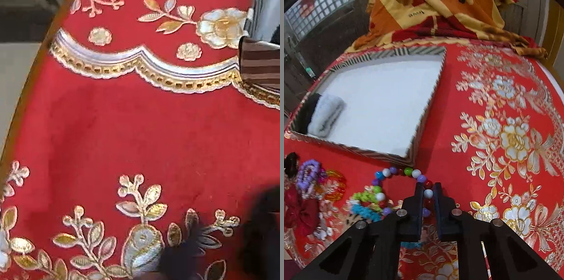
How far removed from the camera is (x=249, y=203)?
0.124 metres

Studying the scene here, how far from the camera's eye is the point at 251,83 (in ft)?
0.449

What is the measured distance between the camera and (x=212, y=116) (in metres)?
0.139

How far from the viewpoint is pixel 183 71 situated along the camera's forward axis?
14.9 cm

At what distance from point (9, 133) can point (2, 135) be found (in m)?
1.215

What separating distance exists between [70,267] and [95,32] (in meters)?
0.121

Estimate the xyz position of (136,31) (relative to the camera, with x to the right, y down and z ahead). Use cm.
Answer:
(-0.4, -5.9, 16.2)

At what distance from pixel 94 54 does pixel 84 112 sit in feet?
0.107

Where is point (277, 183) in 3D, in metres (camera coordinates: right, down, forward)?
(0.059, 0.019, 0.122)

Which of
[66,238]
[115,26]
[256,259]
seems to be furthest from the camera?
[115,26]

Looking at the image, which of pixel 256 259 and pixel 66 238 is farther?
pixel 66 238

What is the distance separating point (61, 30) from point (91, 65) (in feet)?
0.098

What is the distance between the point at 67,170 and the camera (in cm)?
14.8

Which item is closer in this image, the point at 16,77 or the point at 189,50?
the point at 189,50

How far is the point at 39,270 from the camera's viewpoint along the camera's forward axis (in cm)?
13.8

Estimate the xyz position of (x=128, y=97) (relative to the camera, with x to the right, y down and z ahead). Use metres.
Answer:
(-0.006, -0.021, 0.152)

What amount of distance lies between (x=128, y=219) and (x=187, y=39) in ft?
0.312

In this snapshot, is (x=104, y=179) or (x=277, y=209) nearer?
(x=277, y=209)

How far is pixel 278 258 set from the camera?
87 millimetres

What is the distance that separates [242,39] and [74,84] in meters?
0.089

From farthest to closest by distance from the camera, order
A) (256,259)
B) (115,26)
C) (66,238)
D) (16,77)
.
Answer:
1. (16,77)
2. (115,26)
3. (66,238)
4. (256,259)

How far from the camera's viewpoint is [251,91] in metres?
0.137

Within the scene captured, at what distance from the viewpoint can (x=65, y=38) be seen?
0.529 feet
